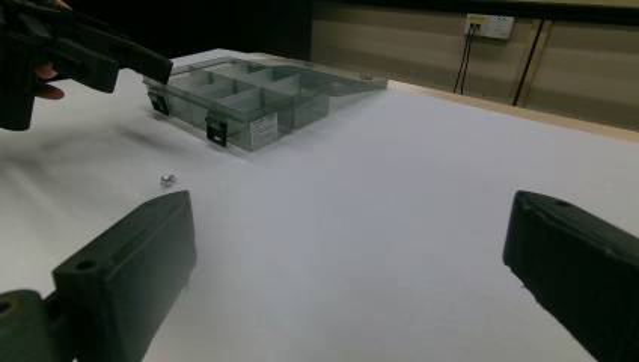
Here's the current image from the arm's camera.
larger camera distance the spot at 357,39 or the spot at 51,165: The spot at 357,39.
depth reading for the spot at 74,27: 10.9 inches.
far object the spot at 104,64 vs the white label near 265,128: The white label near 265,128.
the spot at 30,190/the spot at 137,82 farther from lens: The spot at 137,82.
